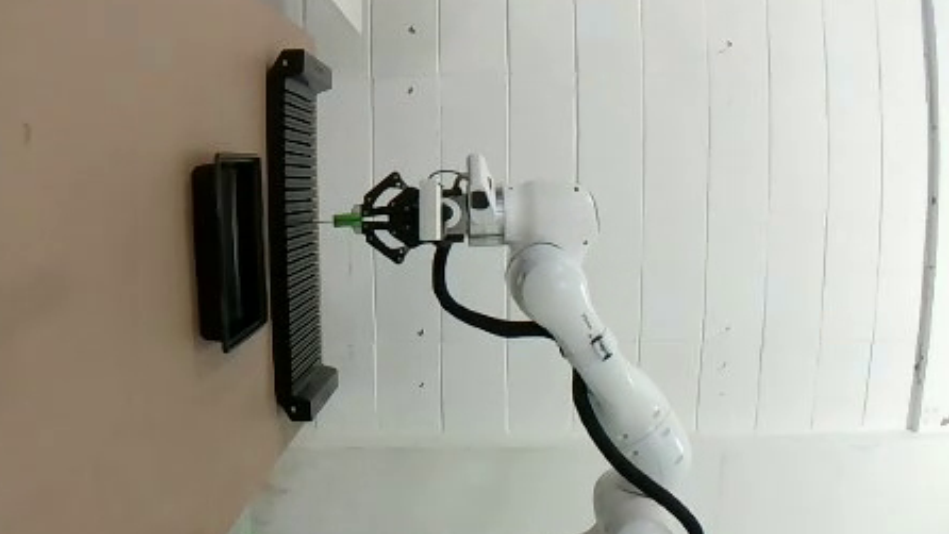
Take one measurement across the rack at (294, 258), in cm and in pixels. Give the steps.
Physical size: about 47.9 cm
Edges: (297, 49), (305, 421)
Size in pixels = sqrt((305 - 297)^2 + (421 - 49)^2) = 372 px
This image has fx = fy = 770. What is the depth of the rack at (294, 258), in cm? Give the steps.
Distance = focal length * physical size / size in pixels = 770 * 47.9 / 372 = 99.1 cm
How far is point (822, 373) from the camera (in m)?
2.061
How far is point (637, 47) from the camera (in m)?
1.917
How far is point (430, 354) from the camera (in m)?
2.175
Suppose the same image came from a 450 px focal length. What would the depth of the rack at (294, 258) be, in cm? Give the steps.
Distance = focal length * physical size / size in pixels = 450 * 47.9 / 372 = 57.9 cm
